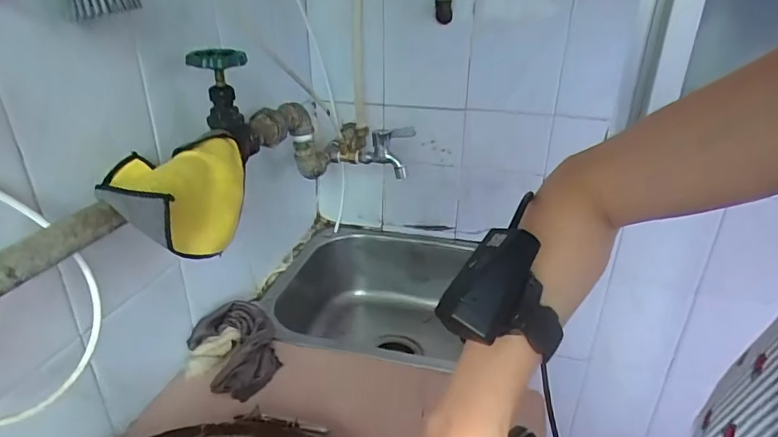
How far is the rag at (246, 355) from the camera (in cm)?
62.3
